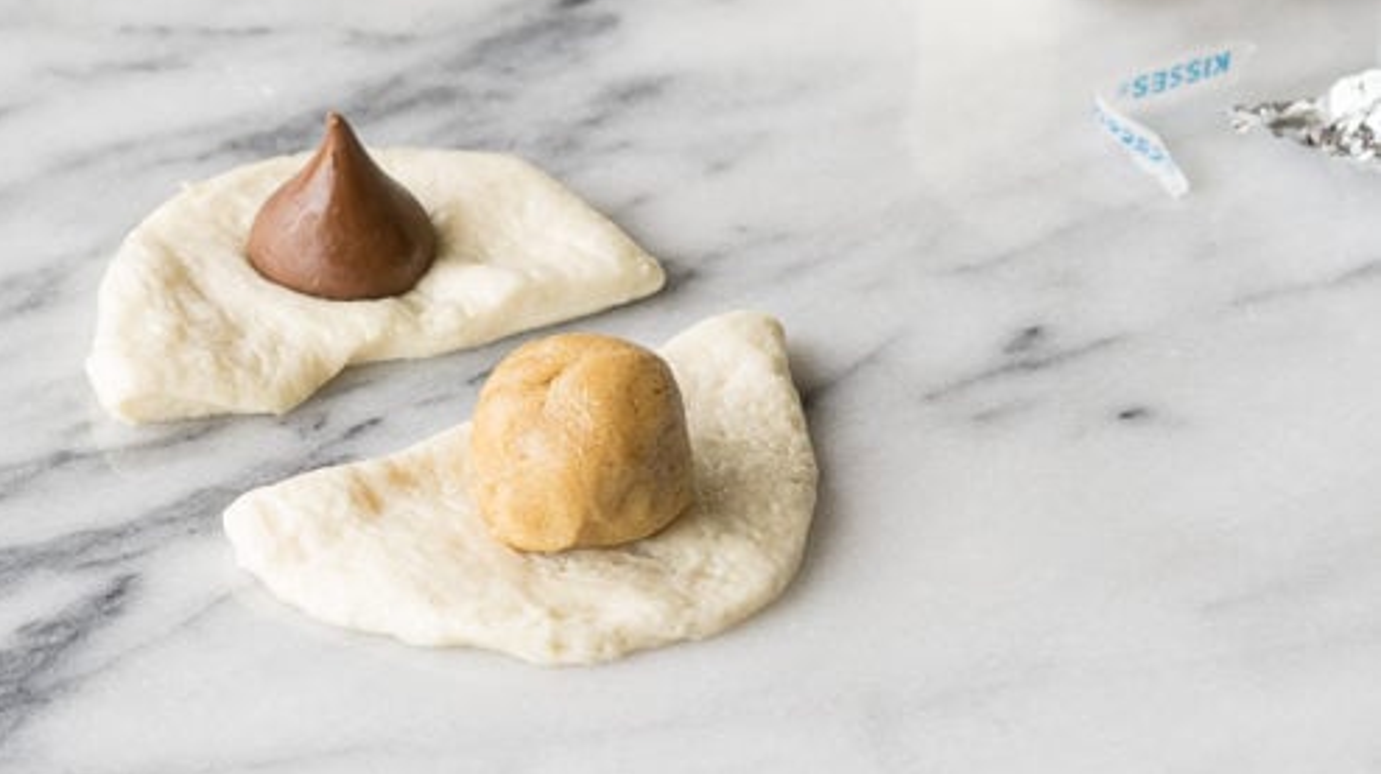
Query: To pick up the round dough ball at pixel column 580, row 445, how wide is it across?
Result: 1.0 inches
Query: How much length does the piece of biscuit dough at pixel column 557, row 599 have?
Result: 2.6 inches
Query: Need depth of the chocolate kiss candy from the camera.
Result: 18.0 inches
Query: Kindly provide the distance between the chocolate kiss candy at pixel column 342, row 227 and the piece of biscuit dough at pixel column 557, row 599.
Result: 2.4 inches
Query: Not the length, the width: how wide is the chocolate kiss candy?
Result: 0.9 inches
